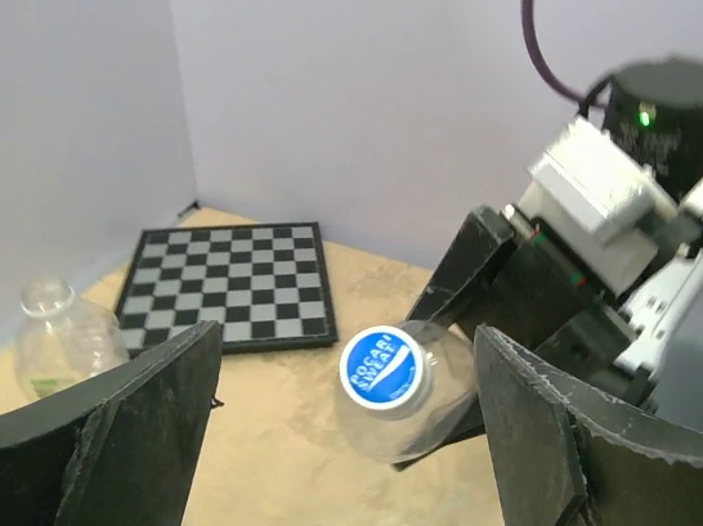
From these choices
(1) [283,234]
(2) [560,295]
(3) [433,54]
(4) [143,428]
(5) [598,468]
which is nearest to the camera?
(5) [598,468]

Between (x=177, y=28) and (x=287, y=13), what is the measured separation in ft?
0.74

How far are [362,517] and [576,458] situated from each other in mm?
505

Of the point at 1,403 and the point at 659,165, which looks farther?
the point at 1,403

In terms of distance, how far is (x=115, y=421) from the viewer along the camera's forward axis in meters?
0.09

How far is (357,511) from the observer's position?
1.736 feet

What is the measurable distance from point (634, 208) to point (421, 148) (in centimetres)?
65.2

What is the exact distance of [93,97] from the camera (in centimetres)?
75.8

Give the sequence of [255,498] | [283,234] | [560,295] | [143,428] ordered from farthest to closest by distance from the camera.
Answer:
[283,234]
[255,498]
[560,295]
[143,428]

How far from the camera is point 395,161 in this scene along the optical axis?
0.82 m

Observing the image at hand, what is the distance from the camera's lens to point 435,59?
712mm

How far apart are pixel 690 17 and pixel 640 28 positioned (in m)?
0.05

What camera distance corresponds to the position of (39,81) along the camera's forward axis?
675mm

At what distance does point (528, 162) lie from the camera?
28.79 inches

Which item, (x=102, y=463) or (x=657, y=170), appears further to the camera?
(x=657, y=170)

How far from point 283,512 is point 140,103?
2.224ft

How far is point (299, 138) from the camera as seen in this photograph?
87.9cm

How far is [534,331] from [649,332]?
32.5 cm

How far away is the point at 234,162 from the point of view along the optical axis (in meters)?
0.97

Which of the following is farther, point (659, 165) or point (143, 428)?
point (659, 165)

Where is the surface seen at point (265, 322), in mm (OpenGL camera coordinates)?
(-121, -84, -724)

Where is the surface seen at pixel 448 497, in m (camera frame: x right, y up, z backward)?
(0.106, -0.255, -0.544)

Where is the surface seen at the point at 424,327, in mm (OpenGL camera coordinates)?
(32, -28, -222)
